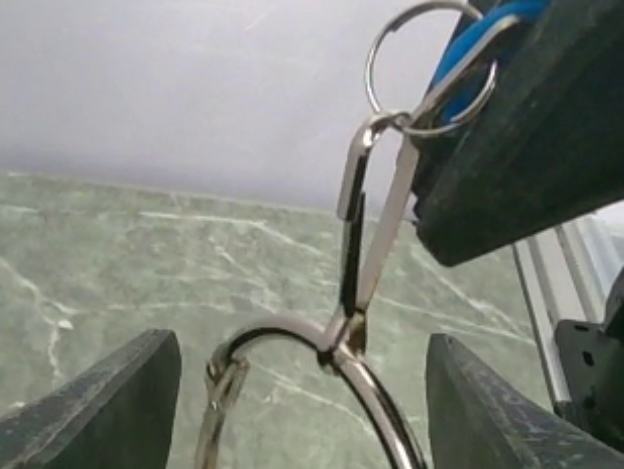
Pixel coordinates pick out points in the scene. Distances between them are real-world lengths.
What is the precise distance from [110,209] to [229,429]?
0.27 m

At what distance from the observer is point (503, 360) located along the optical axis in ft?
1.75

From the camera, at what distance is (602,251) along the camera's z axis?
671 millimetres

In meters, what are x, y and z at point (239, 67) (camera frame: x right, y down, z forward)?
(-0.062, -0.143, 0.687)

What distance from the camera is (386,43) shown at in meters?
0.67

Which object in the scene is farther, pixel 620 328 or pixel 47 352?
pixel 47 352

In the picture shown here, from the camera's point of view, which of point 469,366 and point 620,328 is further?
point 620,328

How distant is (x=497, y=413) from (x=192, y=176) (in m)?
0.66

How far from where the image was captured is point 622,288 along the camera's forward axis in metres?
0.42

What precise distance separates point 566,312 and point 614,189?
0.51 metres

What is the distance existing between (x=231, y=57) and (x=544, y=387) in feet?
1.23

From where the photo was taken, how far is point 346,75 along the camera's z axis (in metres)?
0.68

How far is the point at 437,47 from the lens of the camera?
0.66 m

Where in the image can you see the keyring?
(295, 332)

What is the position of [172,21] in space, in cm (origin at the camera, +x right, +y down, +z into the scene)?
(-11.7, -17.9, 67.3)

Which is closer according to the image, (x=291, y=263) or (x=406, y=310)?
(x=406, y=310)

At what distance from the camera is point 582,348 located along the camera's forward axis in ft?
1.76

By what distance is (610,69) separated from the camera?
0.09 m
